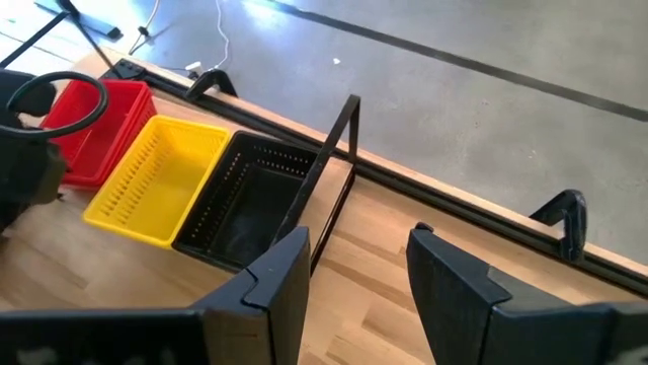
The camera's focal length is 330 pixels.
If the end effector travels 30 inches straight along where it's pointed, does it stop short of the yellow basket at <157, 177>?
no
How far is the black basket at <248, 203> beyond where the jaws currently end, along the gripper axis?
11.5 inches
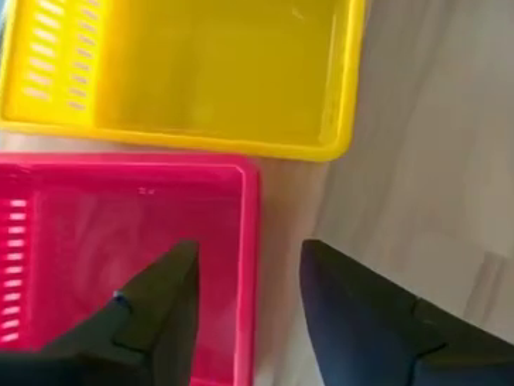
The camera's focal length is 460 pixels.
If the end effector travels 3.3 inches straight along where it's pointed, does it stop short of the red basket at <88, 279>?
yes
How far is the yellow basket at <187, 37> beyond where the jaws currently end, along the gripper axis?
6.8 inches
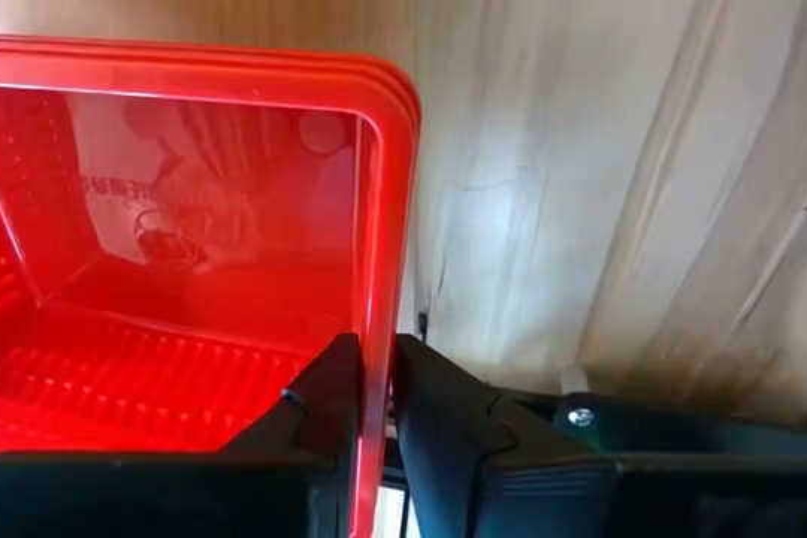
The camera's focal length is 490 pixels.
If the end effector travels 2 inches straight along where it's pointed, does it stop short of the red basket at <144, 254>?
yes
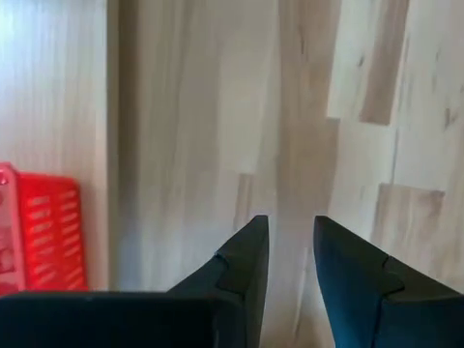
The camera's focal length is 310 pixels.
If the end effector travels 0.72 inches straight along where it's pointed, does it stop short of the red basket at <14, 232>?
yes
